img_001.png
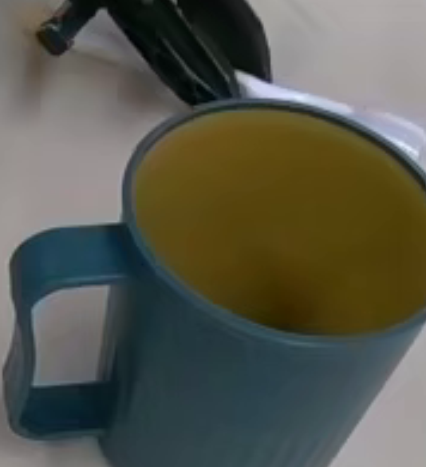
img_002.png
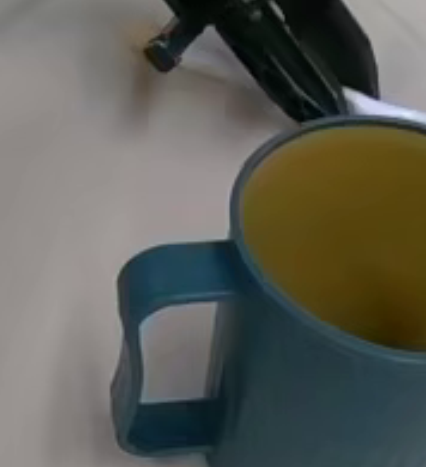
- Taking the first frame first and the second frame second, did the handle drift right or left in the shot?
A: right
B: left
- A
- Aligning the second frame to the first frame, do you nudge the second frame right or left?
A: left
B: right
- A
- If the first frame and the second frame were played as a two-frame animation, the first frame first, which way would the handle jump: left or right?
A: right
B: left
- A
